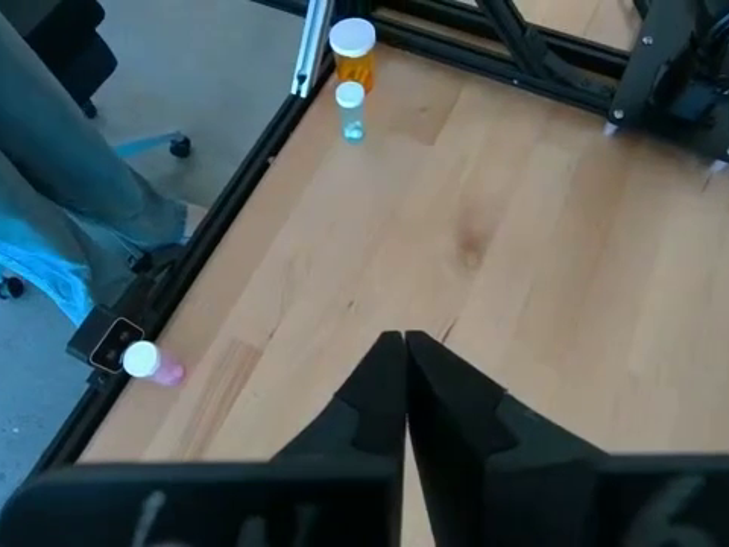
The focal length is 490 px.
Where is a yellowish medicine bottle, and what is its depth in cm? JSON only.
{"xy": [354, 32], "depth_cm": 48.7}
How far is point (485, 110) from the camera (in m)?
0.526
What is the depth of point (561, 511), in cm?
4.5
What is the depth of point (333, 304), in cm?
45.1
